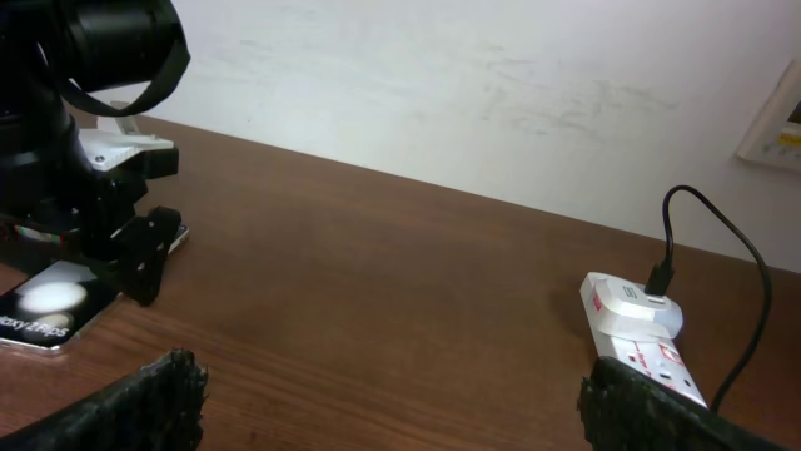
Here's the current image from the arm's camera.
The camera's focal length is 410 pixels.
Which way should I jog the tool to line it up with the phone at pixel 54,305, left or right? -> left
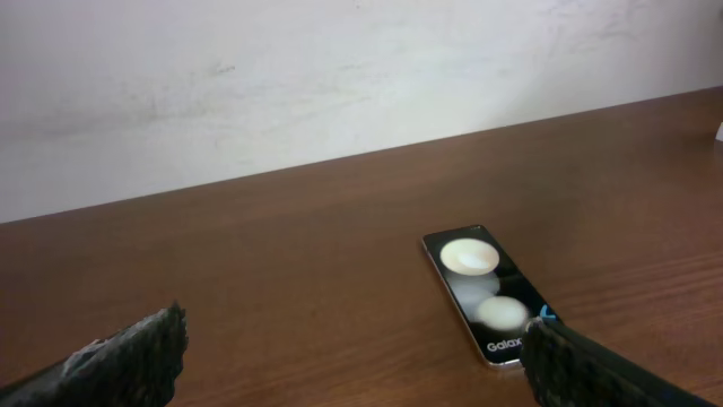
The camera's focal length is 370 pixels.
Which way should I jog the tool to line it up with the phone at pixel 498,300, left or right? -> right
